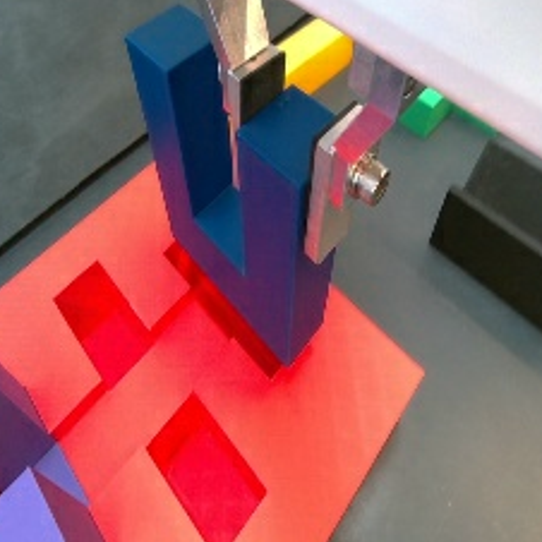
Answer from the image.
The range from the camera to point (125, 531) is 179mm.
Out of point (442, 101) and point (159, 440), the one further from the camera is point (442, 101).
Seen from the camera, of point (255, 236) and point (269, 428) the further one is point (269, 428).
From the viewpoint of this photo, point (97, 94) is 364mm away.
